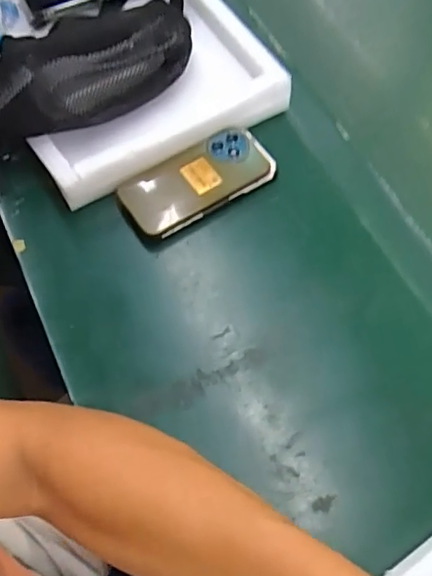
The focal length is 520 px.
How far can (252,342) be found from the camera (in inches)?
19.89

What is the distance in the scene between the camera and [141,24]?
0.602 meters

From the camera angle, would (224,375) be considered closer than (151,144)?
Yes

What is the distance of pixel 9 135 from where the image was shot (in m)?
0.566

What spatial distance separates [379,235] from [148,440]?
1.164ft

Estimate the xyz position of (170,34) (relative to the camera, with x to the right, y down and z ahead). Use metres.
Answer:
(-0.053, -0.293, 0.614)

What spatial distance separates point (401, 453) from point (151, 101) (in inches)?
17.31

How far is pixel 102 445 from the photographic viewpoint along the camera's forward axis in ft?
0.972

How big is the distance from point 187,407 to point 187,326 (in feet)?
0.260

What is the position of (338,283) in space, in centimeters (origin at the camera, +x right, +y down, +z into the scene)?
(12.3, -0.5, 53.0)

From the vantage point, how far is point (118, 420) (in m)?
0.314

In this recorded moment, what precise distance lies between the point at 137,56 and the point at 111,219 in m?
0.191

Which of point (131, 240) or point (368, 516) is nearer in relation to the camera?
point (368, 516)

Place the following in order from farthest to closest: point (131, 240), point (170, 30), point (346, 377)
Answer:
point (170, 30) > point (131, 240) > point (346, 377)

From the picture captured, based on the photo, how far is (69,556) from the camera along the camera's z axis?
49.9cm

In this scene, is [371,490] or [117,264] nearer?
[371,490]

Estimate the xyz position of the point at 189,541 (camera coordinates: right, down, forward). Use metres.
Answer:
(-0.014, 0.131, 0.269)

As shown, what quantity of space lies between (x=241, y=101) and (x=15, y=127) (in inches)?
9.50

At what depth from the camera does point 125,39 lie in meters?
0.585

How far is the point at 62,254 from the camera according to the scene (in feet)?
1.815

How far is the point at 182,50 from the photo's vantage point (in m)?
0.607

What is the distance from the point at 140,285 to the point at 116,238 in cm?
6.0

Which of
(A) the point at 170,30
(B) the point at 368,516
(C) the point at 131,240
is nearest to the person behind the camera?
(B) the point at 368,516
